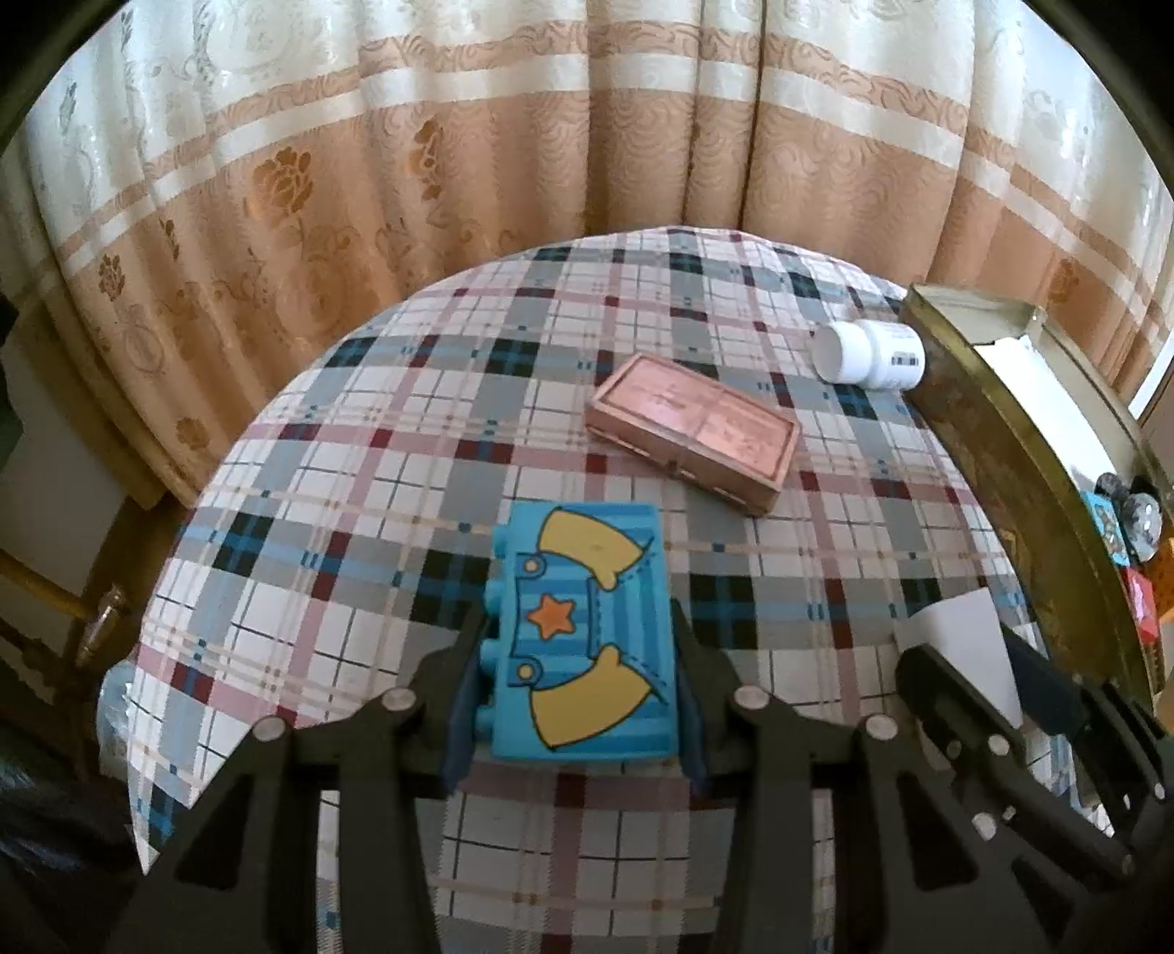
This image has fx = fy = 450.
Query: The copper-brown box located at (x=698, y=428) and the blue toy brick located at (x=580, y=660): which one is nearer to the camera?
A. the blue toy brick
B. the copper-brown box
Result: A
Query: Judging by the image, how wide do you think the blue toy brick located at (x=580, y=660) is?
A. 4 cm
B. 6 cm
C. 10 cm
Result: A
